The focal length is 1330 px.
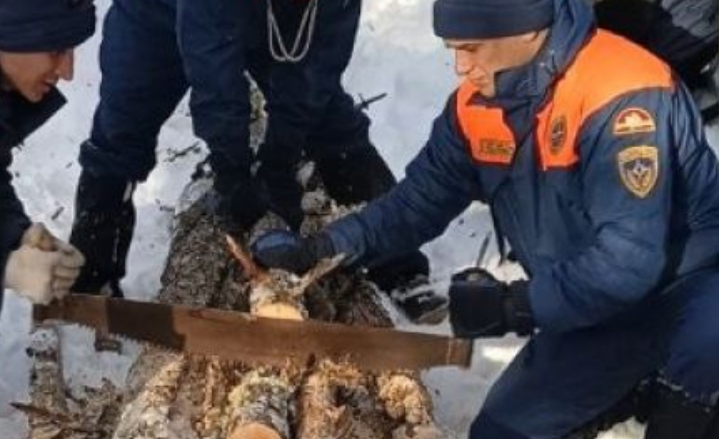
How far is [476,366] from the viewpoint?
4258mm

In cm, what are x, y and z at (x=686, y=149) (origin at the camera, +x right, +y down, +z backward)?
(86, -18, -353)

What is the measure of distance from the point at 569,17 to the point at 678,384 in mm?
1012

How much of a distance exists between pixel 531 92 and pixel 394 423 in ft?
3.26

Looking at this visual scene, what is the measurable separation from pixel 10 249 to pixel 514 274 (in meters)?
1.89

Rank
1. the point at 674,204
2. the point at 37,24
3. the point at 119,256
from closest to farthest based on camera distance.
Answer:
the point at 37,24 → the point at 674,204 → the point at 119,256

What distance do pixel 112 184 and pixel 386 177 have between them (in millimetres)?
996

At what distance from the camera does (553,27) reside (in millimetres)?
3509

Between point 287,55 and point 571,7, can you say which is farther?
point 287,55

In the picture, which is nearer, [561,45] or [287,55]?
[561,45]

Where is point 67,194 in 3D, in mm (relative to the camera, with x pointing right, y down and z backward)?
(-1172, -100, -5277)

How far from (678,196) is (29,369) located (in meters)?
2.00

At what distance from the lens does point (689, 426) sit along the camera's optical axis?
3508 mm

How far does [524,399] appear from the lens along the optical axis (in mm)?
3733

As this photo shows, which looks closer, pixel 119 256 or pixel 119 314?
pixel 119 314

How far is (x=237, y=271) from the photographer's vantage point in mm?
4288

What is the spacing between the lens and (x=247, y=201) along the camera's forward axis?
4.41 meters

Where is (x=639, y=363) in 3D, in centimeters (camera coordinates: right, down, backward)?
(78, 40, -375)

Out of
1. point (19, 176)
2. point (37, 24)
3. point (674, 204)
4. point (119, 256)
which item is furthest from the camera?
point (19, 176)

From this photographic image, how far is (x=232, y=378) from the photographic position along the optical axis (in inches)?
146

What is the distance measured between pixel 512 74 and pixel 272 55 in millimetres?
1038

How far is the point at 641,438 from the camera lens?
386cm

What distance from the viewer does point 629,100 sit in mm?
3428
